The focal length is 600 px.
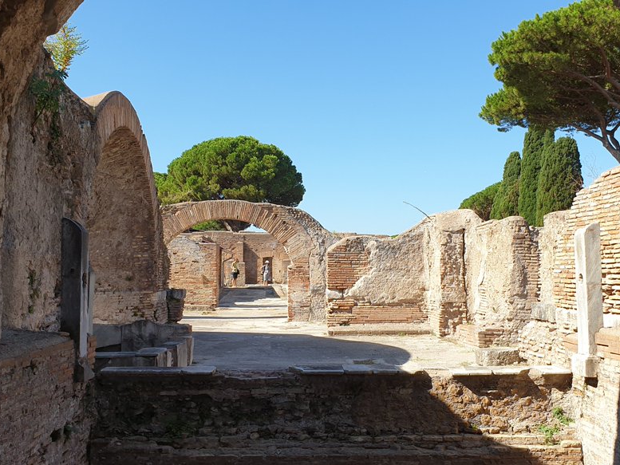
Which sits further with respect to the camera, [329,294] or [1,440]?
[329,294]

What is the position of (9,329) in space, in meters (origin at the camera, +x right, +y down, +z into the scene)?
(-1.83, 0.59, 3.68)

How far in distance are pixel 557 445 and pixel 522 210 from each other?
13095 mm

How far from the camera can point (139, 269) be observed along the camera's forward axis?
8.41m

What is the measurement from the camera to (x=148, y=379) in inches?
203

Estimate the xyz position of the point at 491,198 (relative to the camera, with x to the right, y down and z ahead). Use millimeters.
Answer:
(7929, -1492, 25917)

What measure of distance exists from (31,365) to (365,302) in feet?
27.4

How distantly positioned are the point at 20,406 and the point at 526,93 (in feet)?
39.2

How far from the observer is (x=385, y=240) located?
11680mm

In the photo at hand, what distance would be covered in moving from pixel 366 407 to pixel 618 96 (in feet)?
33.2

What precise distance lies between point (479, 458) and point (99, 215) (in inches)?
229

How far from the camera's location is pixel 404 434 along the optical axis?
516cm

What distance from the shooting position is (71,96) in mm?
4983

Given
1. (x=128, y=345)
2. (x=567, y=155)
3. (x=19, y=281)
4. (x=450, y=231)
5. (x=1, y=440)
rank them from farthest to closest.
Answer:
(x=567, y=155)
(x=450, y=231)
(x=128, y=345)
(x=19, y=281)
(x=1, y=440)

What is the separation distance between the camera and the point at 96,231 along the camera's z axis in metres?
8.32

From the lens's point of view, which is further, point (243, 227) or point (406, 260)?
point (243, 227)

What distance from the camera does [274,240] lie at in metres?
26.3

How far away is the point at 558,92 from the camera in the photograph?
497 inches

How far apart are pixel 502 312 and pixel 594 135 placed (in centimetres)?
713

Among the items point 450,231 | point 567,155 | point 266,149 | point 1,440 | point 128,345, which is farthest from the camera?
point 266,149

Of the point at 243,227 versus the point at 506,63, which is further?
the point at 243,227

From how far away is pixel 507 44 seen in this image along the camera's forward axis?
1221 cm

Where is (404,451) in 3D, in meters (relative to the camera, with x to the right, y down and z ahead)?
(0.81, 1.87, 5.10)
